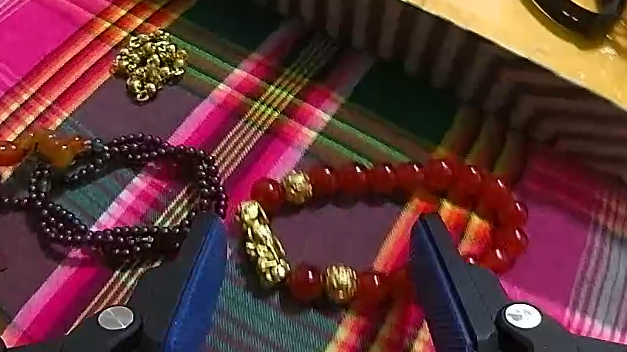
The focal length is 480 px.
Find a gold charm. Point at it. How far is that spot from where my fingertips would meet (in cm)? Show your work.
Where the fingertips would meet: pixel (318, 237), depth ~ 12.9 cm
Gold charm: pixel (148, 60), depth ~ 16.5 cm
Forward = object depth - fingertip depth = 16.5 - 12.9 = 3.6 cm
Right of the fingertips ~ -6.1 cm
Down from the fingertips ~ -5.3 cm
Distance = sqrt(forward**2 + right**2 + down**2) = sqrt(3.6**2 + (-6.1)**2 + (-5.3)**2) = 8.8 cm
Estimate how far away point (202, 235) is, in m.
0.104
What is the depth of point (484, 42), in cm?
14.4
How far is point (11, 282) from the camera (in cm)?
11.3
